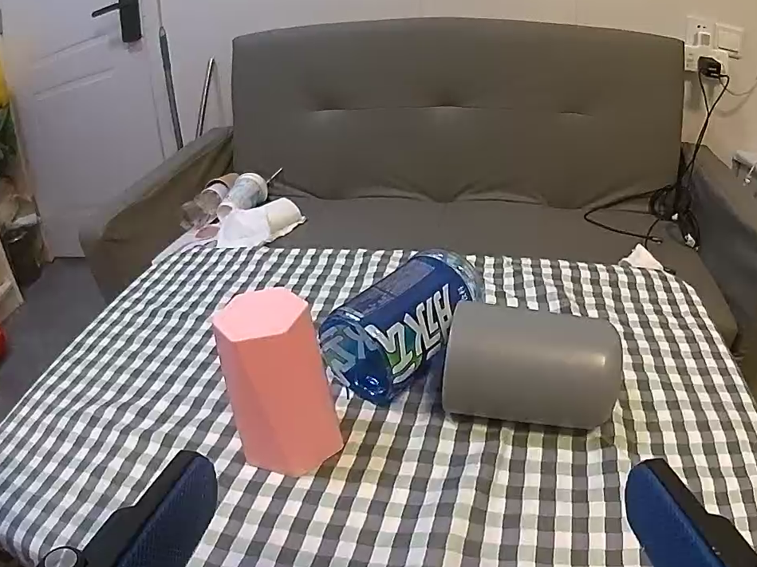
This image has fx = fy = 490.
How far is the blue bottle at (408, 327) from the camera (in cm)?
31.5
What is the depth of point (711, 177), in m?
0.923
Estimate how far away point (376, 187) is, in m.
1.194
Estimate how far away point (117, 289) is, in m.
0.897
